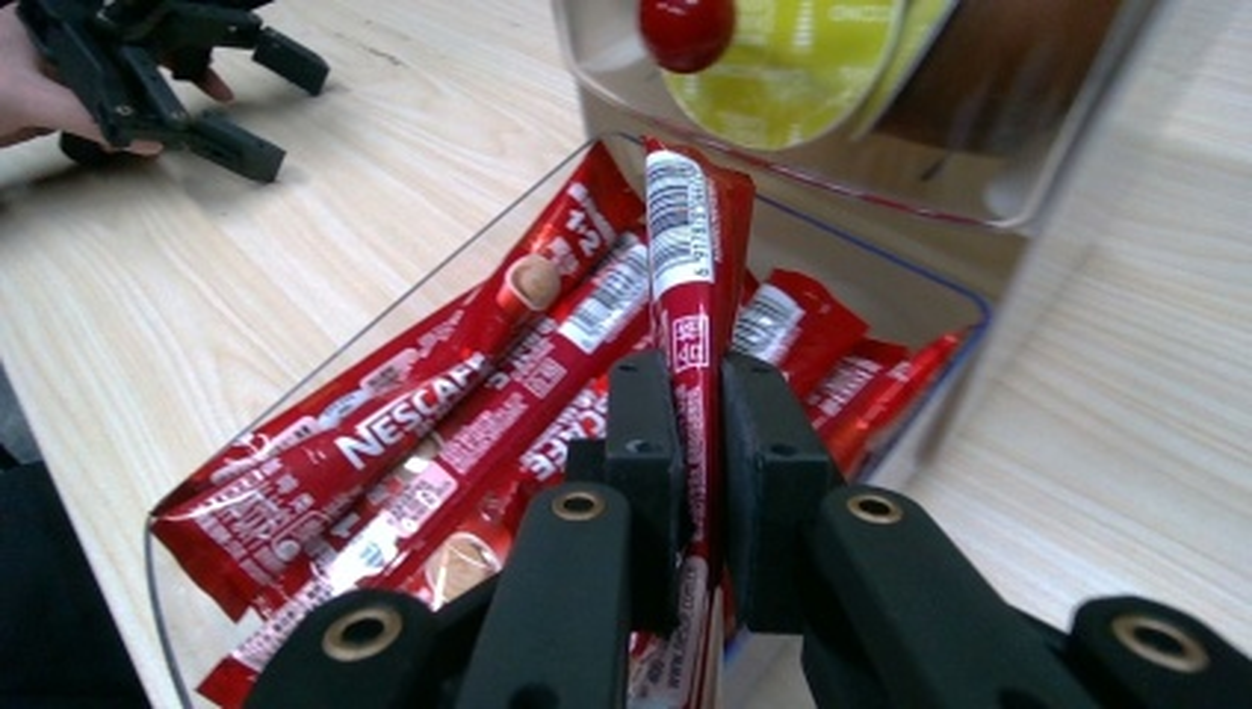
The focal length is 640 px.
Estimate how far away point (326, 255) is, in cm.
30.2
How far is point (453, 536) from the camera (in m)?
0.136
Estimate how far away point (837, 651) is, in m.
0.065
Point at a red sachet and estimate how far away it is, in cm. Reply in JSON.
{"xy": [237, 524], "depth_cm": 13.0}
